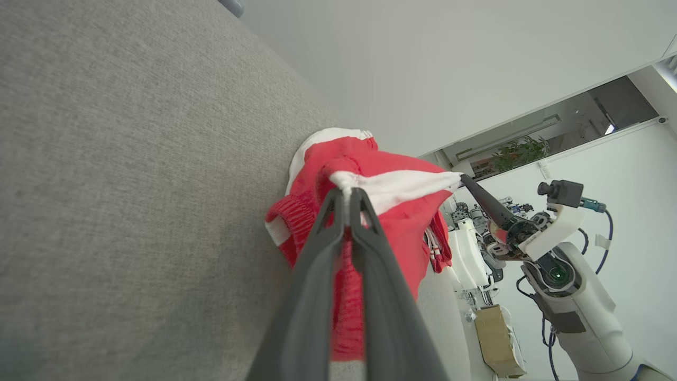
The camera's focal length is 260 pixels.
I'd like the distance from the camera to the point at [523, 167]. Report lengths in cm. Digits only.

356.3

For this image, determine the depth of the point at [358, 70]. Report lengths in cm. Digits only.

70.5

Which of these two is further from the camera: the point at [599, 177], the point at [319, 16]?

point at [599, 177]

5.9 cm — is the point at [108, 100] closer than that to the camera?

nope

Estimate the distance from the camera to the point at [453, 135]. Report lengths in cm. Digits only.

107.0

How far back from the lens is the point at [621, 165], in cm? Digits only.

288.6

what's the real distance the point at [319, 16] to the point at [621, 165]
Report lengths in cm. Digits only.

413.6

